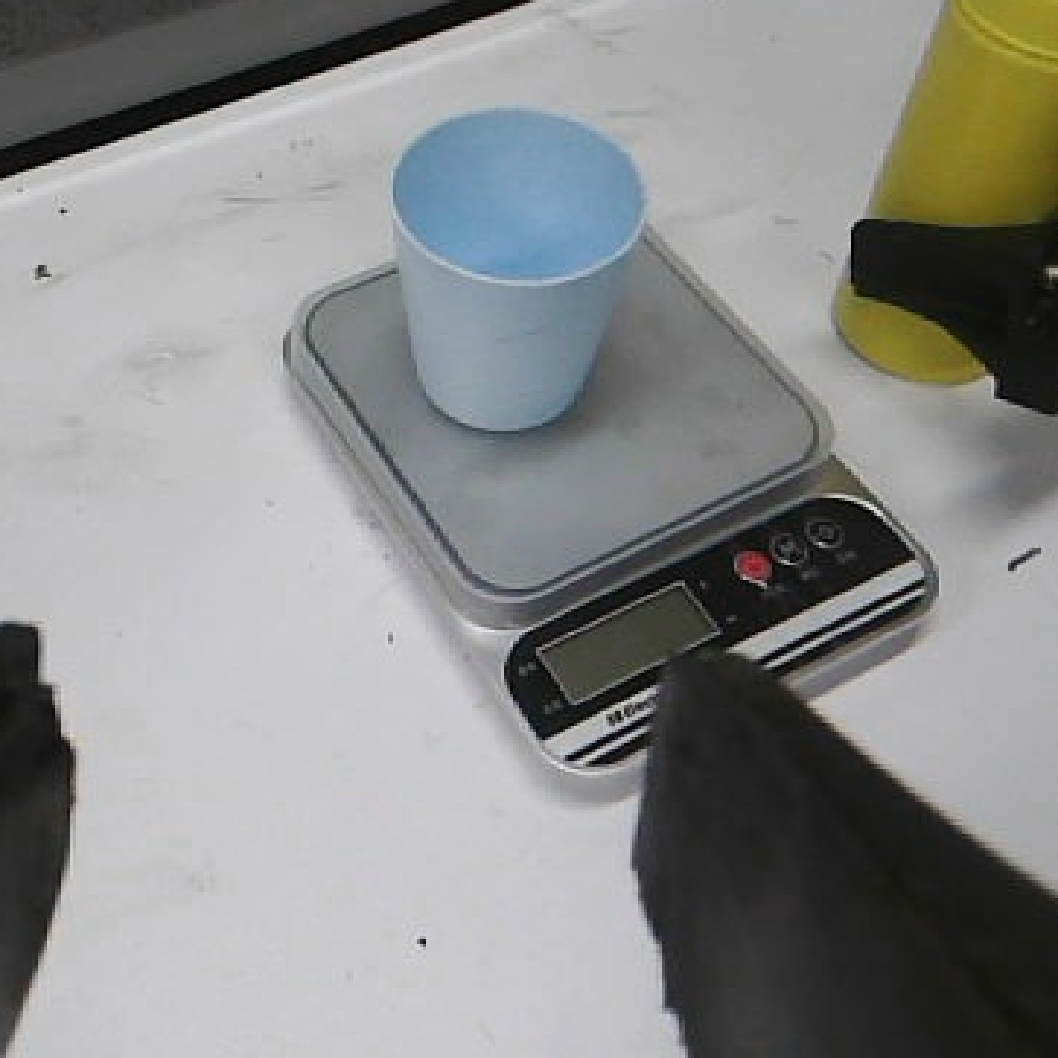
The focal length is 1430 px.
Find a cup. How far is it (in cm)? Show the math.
Position in the image: (517, 205)
Opposite edges: (518, 109), (518, 429)
Size in the image = 429 - 109 = 320 px
True size: about 10.0 cm
Depth = focal length * true size / size in the image = 1430 * 10.0 / 320 = 44.7 cm
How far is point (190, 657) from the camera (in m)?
0.45
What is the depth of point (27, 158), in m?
0.61
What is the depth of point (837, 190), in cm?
59.7
